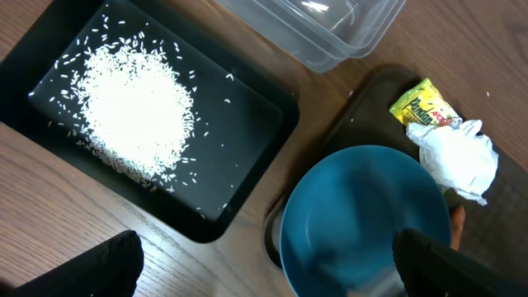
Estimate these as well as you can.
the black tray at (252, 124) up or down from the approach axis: Down
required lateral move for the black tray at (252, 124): Left
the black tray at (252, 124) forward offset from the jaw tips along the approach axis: 235 mm
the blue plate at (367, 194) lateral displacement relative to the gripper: Right: 129 mm
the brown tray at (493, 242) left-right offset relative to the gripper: Right: 317 mm
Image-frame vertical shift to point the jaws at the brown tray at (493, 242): Down
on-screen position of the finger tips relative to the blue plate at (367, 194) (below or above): Below
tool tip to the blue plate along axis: 210 mm
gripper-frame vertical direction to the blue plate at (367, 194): Down
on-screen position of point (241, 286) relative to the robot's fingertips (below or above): Below
